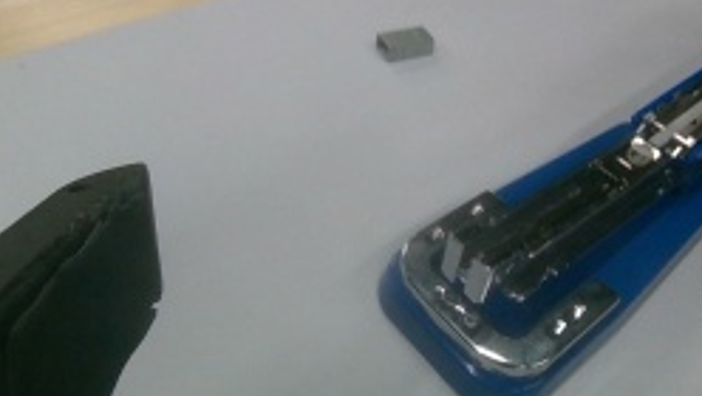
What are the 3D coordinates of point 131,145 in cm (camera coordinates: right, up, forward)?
(-8.1, 2.0, 22.9)

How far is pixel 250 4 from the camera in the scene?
0.991 ft

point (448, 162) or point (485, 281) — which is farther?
point (448, 162)

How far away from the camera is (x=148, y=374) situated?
0.17m

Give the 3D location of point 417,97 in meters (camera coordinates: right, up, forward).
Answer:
(0.028, 0.043, 0.258)

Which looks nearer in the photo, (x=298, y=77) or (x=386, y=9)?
(x=298, y=77)

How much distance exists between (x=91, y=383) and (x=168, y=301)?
0.370 feet

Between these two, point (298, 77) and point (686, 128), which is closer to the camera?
point (686, 128)

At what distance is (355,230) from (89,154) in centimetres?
10.2

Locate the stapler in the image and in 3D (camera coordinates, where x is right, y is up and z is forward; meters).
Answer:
(593, 222), at (0.071, -0.007, 0.179)

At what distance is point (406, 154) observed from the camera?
235 millimetres

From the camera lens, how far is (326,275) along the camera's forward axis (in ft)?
0.64

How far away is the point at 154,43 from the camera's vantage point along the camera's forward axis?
273 mm

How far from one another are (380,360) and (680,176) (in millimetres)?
120

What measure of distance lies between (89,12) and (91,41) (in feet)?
0.22

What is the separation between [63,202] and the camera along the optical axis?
0.260ft

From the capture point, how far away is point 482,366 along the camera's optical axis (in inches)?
6.48

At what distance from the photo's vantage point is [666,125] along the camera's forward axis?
0.20 metres
